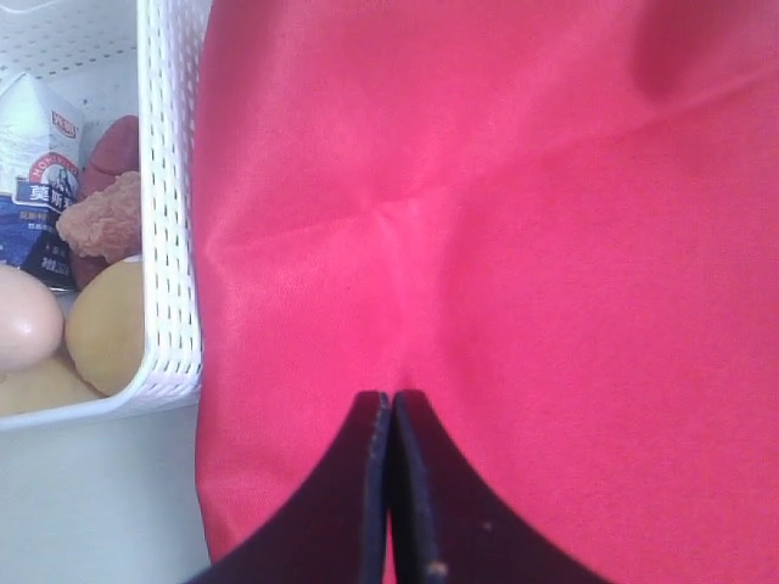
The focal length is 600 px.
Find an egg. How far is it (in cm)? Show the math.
Pixel: (31, 315)
Edge pixels: (32, 276), (32, 366)
Size in pixels = 366 − 276 = 90 px
Real size ≈ 3.6 cm
Distance = focal length × real size ÷ size in pixels = 600 × 3.6 ÷ 90 = 24.0 cm
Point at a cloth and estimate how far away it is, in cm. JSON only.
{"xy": [499, 207], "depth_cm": 26.4}
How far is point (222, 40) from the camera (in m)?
0.232
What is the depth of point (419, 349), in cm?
25.6
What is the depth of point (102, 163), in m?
0.288
